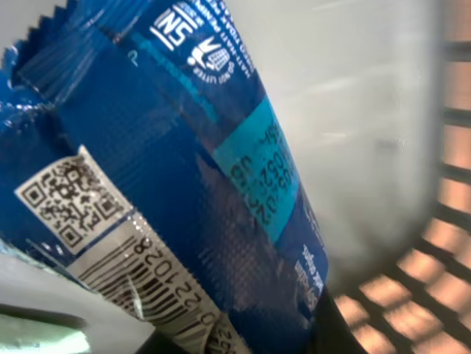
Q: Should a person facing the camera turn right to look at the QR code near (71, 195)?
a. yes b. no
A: a
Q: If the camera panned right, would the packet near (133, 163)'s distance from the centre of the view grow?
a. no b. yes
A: b
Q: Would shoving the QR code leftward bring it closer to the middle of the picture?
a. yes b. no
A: b
